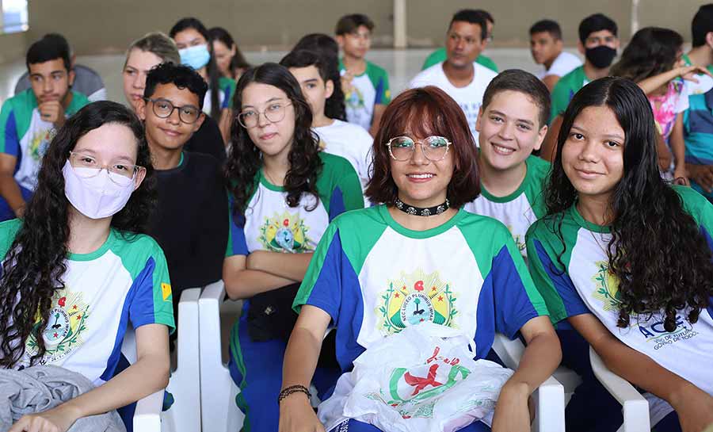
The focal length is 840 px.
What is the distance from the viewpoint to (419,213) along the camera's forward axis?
236 centimetres

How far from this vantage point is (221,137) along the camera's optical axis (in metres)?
4.04

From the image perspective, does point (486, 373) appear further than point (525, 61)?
No

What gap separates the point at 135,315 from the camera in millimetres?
2324

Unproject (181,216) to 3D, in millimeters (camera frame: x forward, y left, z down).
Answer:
(3074, 639, 3)

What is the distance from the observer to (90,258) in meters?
2.36

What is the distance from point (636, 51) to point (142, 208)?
2979 millimetres

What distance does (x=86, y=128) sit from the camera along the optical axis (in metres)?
2.35

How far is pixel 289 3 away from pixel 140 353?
17177mm

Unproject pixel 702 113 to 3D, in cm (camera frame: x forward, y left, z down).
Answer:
(466, -191, -57)

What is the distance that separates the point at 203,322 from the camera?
2.77 meters

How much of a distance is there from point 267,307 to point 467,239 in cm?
84

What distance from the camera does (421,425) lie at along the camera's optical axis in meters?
2.03

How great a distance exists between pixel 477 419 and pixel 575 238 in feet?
2.10

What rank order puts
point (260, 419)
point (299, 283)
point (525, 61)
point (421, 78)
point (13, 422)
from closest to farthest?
point (13, 422)
point (260, 419)
point (299, 283)
point (421, 78)
point (525, 61)

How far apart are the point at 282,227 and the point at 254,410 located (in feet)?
2.47

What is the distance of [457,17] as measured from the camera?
19.8 feet

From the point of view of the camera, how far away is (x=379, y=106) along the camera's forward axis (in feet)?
20.1

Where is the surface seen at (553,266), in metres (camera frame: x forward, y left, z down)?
(2.46, -0.58, 0.15)

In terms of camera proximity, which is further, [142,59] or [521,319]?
[142,59]

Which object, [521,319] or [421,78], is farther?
[421,78]

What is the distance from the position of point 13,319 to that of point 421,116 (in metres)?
1.24

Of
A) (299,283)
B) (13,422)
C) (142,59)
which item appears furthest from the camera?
(142,59)
